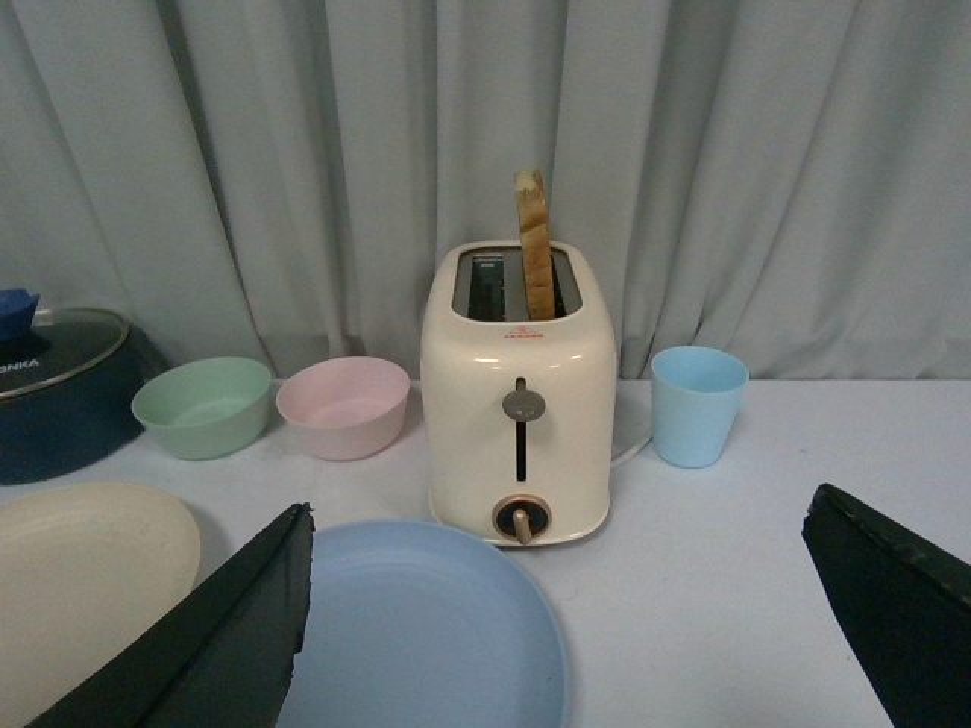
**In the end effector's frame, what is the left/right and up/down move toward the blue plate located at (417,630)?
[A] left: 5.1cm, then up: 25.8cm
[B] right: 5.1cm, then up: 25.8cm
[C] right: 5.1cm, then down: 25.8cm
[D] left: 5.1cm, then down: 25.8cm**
[D] left: 5.1cm, then down: 25.8cm

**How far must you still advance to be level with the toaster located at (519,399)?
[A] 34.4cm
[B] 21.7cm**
[B] 21.7cm

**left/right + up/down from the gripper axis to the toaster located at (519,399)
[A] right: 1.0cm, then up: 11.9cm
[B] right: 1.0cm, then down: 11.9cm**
[B] right: 1.0cm, then down: 11.9cm

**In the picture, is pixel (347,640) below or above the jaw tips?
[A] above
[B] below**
[B] below

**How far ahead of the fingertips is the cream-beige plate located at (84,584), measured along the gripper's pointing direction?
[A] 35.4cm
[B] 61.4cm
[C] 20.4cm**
[C] 20.4cm

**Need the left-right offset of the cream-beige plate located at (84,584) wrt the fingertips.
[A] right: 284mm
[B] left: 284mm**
[B] left: 284mm

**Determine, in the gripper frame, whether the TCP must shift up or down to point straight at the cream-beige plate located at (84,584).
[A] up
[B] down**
[B] down

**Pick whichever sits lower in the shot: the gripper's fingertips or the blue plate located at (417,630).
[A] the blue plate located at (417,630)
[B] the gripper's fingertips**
[A] the blue plate located at (417,630)

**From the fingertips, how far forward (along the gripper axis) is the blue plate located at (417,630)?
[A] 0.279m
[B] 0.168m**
[B] 0.168m

